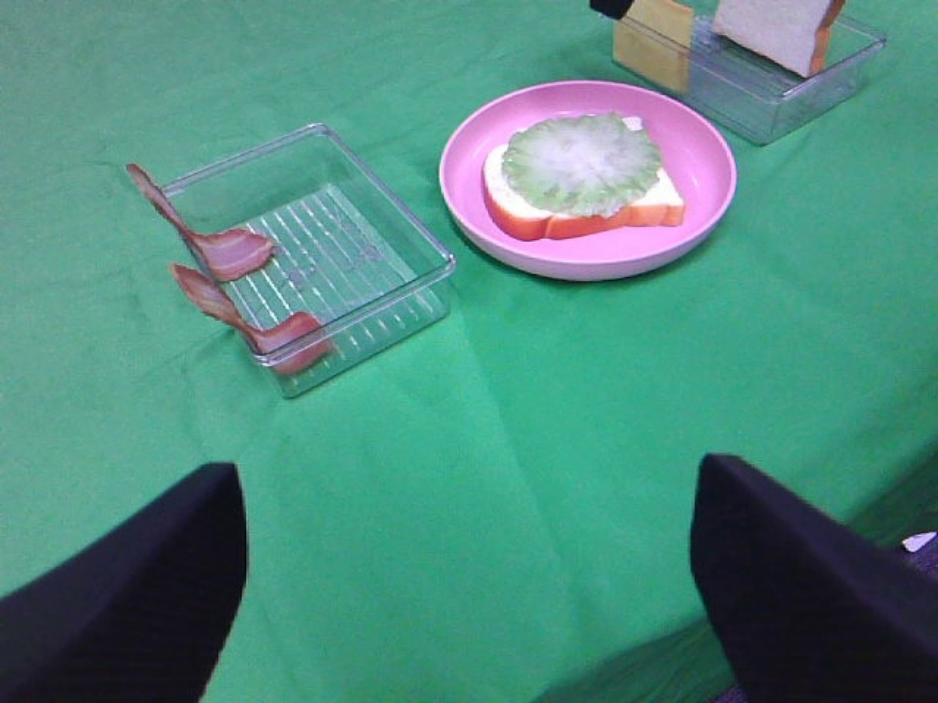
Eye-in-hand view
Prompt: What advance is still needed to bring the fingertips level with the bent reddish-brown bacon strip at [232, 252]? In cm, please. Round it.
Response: 41cm

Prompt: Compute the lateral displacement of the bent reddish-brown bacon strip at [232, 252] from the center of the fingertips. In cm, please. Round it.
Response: left: 16cm

